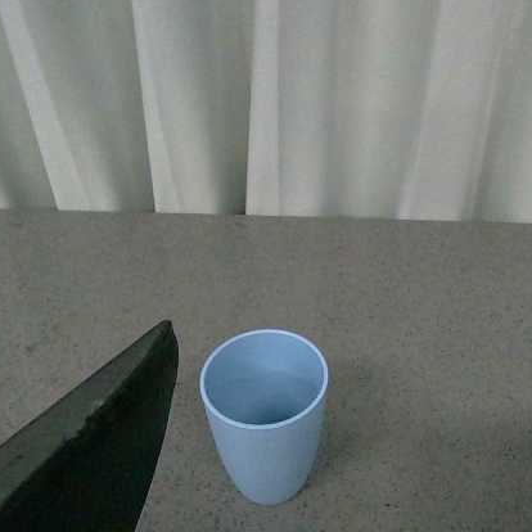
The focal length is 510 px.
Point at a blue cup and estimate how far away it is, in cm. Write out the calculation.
Position in the image: (265, 378)
Edge pixels: (250, 499), (269, 329)
Size in the image = sqrt((269 - 250)^2 + (499 - 329)^2) = 171 px
Real size ≈ 11.4 cm
Distance from the camera = focal length * real size / size in the image = 510 * 11.4 / 171 = 34.0 cm
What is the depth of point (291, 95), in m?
0.61
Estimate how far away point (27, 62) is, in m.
0.58
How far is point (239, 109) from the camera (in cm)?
65.9
